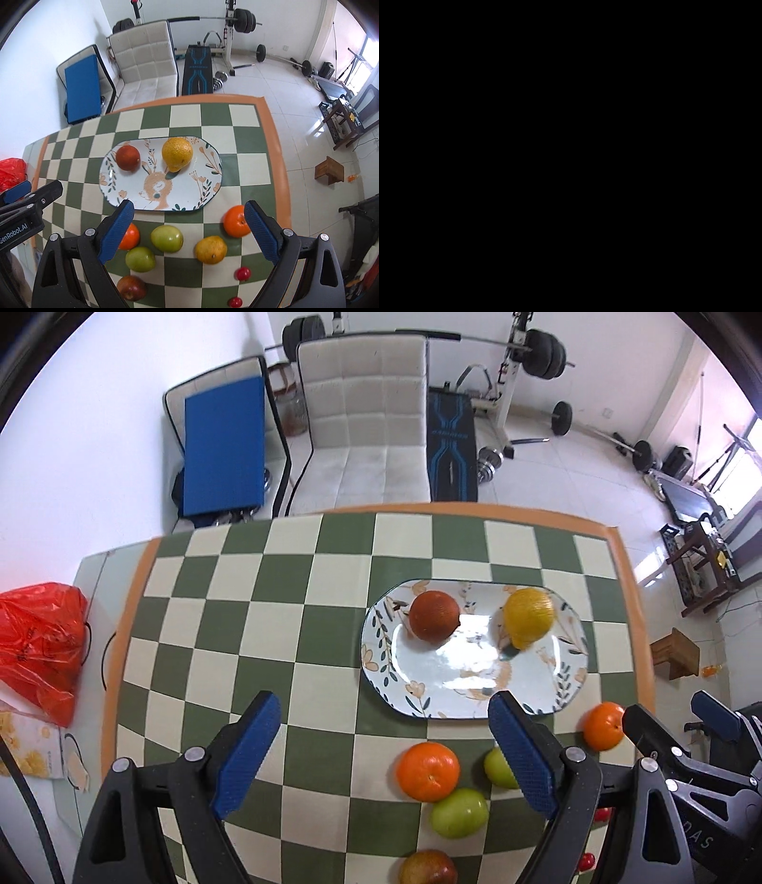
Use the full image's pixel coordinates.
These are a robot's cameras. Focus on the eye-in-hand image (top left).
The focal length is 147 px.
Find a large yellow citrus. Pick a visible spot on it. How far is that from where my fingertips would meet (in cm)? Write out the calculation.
Where the fingertips would meet: pixel (189, 201), depth ≈ 12.9 cm
Large yellow citrus: pixel (177, 154), depth ≈ 26.8 cm
Forward = object depth - fingertip depth = 26.8 - 12.9 = 13.9 cm
Right of the fingertips ≈ -2.1 cm
Down from the fingertips ≈ -4.9 cm
Total distance = √(forward² + right² + down²) = √(13.9² + (-2.1)² + (-4.9)²) = 14.9 cm
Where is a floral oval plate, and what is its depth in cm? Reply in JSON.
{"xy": [132, 189], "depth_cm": 30.6}
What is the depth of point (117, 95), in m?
0.891
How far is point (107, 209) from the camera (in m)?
0.300
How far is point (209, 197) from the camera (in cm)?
26.9
